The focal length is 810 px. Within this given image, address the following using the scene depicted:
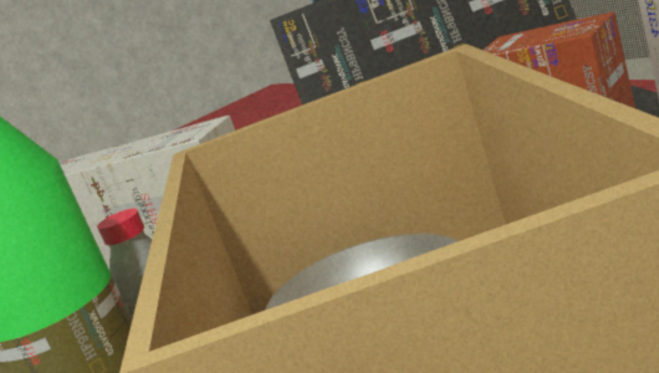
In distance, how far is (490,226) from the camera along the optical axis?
0.724m

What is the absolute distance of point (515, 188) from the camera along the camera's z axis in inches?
25.44

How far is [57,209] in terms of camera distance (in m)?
0.447

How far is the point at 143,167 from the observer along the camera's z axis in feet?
2.534

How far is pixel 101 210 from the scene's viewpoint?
0.811m

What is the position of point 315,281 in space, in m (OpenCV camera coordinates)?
(-0.012, 0.079, 0.670)

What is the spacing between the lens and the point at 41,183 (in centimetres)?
44.0

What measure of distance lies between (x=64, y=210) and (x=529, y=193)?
33.7 centimetres

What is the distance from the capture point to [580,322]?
33.9 cm

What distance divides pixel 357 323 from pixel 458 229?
1.336 ft

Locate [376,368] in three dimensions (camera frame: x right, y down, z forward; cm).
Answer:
(1.9, 7.5, 33.4)

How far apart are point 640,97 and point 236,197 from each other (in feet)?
1.571

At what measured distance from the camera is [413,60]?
1.030 m

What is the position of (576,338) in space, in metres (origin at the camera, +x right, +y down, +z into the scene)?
(0.101, 0.063, 0.341)

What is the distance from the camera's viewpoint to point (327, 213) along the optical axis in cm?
70.2

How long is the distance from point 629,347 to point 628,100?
1.307 feet
